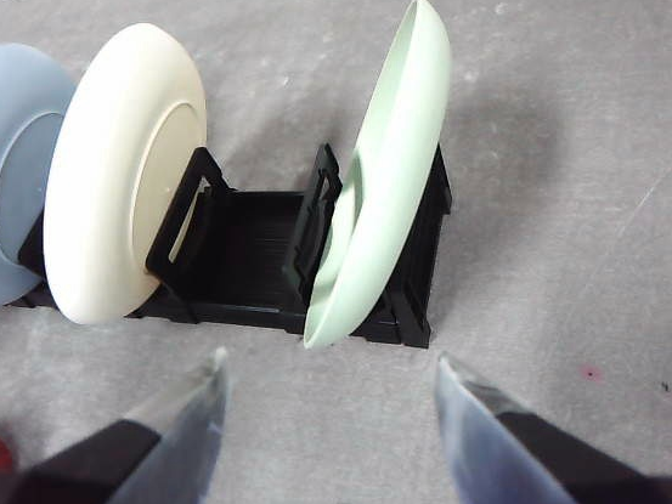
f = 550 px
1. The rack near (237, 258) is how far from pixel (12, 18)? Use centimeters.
65.7
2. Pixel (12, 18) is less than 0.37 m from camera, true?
No
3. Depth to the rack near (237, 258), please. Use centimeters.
43.5
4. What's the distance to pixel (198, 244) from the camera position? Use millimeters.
422
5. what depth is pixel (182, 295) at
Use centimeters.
39.8
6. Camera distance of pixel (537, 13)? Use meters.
0.479
